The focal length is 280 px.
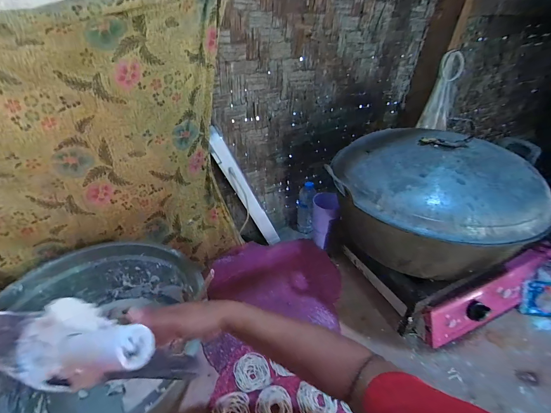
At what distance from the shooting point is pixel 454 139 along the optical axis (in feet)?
2.101

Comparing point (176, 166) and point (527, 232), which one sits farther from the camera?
point (176, 166)

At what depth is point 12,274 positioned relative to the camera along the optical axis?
2.038ft

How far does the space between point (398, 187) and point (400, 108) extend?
0.668 m

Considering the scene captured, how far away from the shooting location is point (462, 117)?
1.281m

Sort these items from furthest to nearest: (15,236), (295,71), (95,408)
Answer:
1. (295,71)
2. (15,236)
3. (95,408)

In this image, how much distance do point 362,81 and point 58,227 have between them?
964 millimetres

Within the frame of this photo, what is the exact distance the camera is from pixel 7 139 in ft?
1.568

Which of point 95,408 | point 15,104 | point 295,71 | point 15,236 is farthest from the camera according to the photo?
point 295,71

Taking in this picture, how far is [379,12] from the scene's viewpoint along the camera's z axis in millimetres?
823

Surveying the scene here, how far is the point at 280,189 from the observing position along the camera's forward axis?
3.441ft

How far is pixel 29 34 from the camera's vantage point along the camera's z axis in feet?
1.400

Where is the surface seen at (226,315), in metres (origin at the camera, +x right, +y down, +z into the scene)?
(-0.065, 0.143, 0.367)

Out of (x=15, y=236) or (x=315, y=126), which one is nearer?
(x=15, y=236)

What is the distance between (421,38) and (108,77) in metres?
0.980

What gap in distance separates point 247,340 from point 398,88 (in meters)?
1.014

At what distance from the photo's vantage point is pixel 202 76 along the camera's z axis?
62.4 cm

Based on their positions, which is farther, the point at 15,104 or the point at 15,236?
the point at 15,236

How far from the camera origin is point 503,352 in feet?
2.178

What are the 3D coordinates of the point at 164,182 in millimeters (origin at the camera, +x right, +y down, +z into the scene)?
(-274, -59, 677)

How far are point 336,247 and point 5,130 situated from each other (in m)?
0.829

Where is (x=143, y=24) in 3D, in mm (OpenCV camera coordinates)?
(-238, -328, 491)

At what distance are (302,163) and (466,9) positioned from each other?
2.182ft
